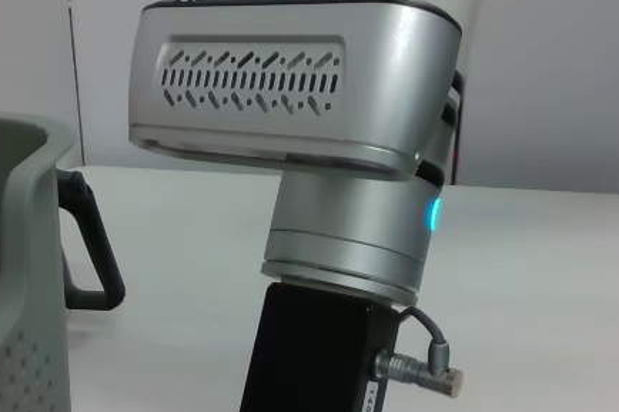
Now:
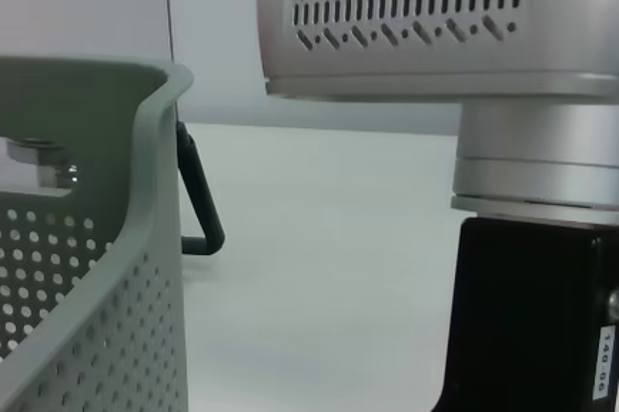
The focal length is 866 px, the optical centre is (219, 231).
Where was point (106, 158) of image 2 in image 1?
out of view
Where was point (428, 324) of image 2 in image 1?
hidden
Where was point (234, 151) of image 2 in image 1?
[140, 198]
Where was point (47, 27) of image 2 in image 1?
out of view
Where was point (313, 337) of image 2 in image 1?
[214, 397]
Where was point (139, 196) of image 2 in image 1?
[9, 270]
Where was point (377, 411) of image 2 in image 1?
out of view
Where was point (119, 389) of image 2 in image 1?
out of view
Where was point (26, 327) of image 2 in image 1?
out of view
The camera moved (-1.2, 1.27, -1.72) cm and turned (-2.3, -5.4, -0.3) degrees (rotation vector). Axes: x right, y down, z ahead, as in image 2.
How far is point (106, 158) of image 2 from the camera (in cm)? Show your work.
Match in image 1: out of view, so can't triangulate
Depth by eye ≈ 37.2 cm
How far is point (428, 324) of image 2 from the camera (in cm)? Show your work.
Match in image 1: hidden, so can't triangulate
Depth by eye ≈ 52.2 cm
